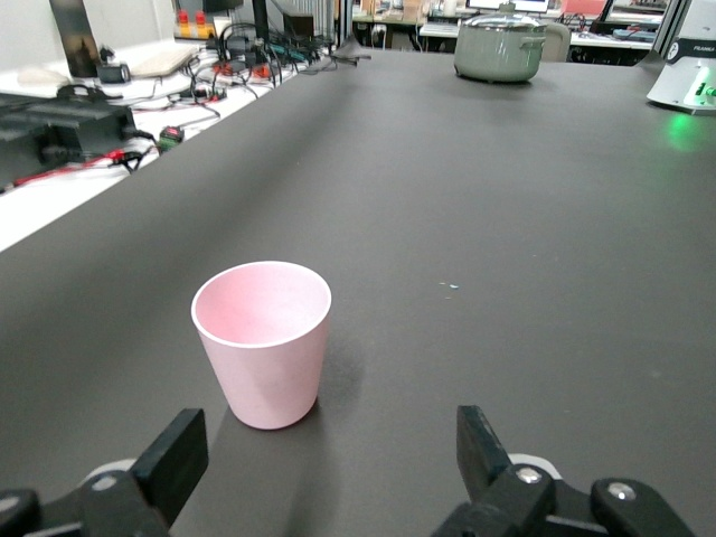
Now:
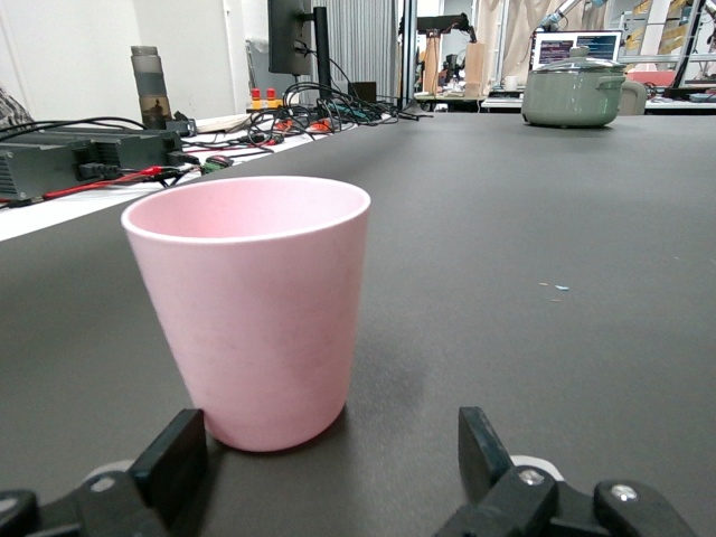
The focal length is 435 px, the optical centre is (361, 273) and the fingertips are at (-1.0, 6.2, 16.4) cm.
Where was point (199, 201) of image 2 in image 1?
[226, 293]
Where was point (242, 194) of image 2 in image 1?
[249, 283]
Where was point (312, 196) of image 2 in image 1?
[294, 288]
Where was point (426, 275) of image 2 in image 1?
[364, 277]
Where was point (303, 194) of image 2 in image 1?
[288, 285]
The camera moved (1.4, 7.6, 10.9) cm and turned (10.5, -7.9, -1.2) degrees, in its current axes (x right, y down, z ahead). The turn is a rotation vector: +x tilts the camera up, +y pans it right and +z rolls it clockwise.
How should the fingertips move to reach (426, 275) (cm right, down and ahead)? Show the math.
In image 1: (364, 277)
Lens distortion: small
With the camera's turn undone = (364, 277) rotated by (-10.5, 7.9, 1.2) degrees = (424, 359)
Shift in y = 359 - 275 = 84 px
Pixels from centre = 359 - 273 = 86 px
Depth = (focal length * move down - pixels from centre * move ahead) / shift = (435 * 7.6 - 86 * 10.9) / 84 = (3306 - 937.4) / 84 = 2368.6 / 84 = 28.2 cm
Right of the camera = (x - centre x) * depth / focal length = (426 - 361) * 28.2 / 435 = 4.2 cm
Down from the camera = (y - centre y) * depth / focal length = (275 - 273) * 28.2 / 435 = 0.1 cm
From the fingertips = (right, down, depth) - fingertips = (4.2, 0.1, 28.2) - (-1.0, 6.2, 16.4) = (5.2, -6.1, 11.8) cm
Would closing now pinch that exact spot? no
